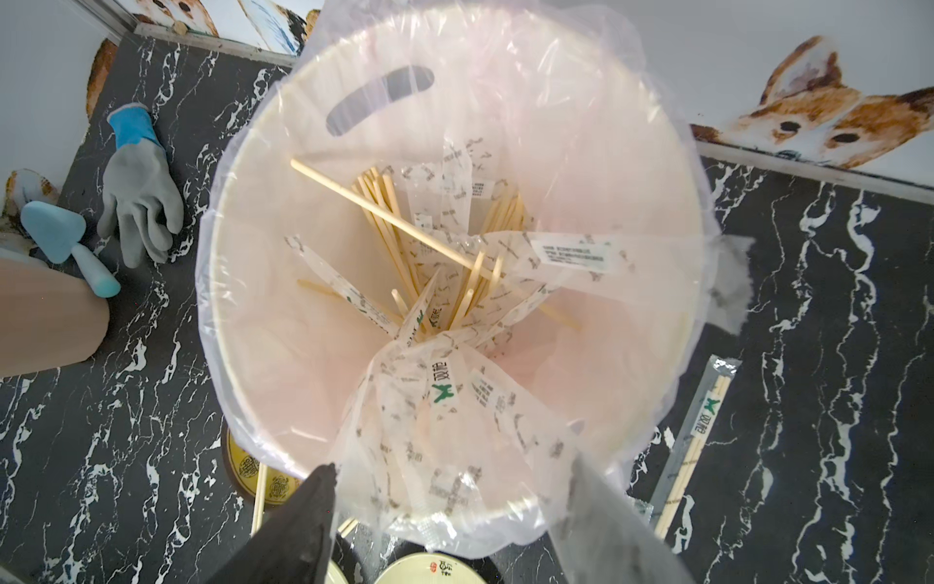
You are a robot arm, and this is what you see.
1. Given the gripper's current pointing direction, how far ahead of the fingertips is the packaging at pixel (488, 100)? Tell me briefly.
12.7cm ahead.
2. For a straight-on approach to the packaging at pixel (488, 100), what lateral and vertical repositioning does the gripper need first? Tell me briefly.
1.1cm right and 9.7cm up, roughly.
